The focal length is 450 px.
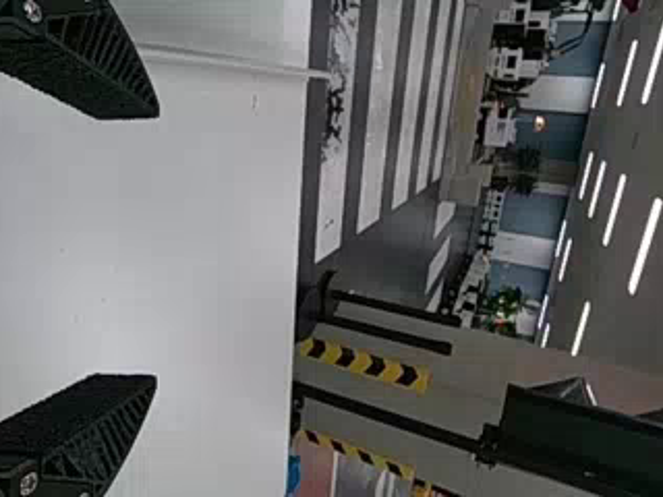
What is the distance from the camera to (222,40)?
482 mm

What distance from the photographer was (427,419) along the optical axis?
261.8 centimetres

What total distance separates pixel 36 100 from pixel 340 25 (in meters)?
2.447

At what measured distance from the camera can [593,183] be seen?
10.455 m

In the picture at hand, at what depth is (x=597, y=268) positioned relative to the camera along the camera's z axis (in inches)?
319.30

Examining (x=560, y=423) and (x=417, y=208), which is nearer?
(x=560, y=423)

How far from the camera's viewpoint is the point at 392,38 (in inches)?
130.53

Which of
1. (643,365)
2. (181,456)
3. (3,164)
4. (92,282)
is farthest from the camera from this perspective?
(643,365)

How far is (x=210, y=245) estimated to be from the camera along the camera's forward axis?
0.522 m

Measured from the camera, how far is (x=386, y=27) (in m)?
3.145

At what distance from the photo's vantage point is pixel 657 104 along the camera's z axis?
6494 mm

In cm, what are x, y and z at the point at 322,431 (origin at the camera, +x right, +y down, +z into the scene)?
(-6.1, 118.5, 290.0)

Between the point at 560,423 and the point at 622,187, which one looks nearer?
the point at 560,423

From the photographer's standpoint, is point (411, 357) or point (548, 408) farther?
point (411, 357)

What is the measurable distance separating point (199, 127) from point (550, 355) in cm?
297.6

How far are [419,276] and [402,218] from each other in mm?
1920

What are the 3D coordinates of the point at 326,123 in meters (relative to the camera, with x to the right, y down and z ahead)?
(-0.030, -0.712, 2.544)

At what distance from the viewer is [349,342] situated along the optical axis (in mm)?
2824

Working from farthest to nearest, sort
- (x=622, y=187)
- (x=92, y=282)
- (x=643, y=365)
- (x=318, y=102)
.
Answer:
(x=622, y=187), (x=643, y=365), (x=318, y=102), (x=92, y=282)

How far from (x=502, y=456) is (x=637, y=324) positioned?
189.93 inches

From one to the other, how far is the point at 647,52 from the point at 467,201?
14.667ft

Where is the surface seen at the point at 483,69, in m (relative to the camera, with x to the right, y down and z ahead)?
(2.469, -2.916, 7.282)

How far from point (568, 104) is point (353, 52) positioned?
13.306 meters
